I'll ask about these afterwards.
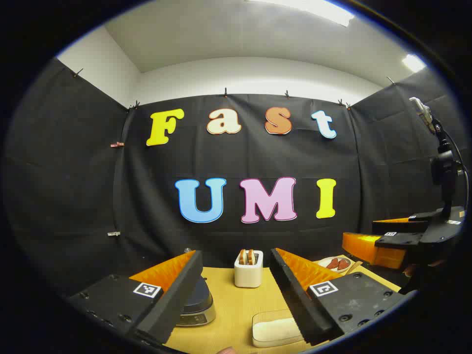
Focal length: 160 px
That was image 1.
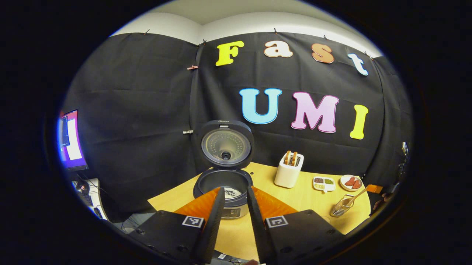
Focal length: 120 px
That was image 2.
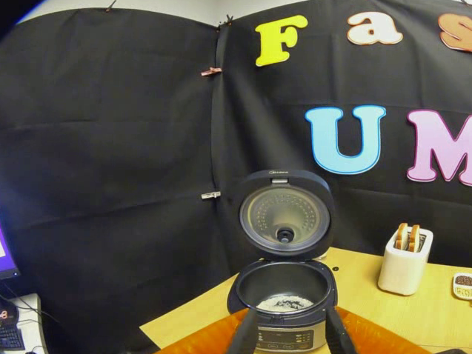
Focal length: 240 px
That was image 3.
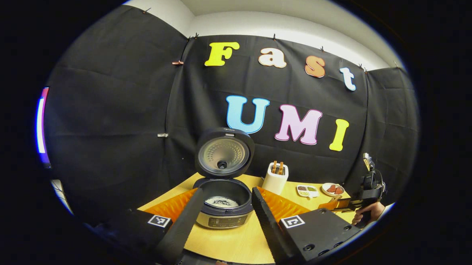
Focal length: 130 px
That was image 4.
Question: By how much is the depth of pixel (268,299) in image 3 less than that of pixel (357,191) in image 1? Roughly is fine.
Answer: 419 mm

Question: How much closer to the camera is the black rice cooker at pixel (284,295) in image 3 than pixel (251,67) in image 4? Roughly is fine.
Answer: 423 mm

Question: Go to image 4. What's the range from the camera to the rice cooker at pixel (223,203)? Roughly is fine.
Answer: 490 mm

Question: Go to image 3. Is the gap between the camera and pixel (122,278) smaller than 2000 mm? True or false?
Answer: True

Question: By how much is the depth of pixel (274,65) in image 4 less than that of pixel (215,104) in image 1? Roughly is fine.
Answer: 201 mm

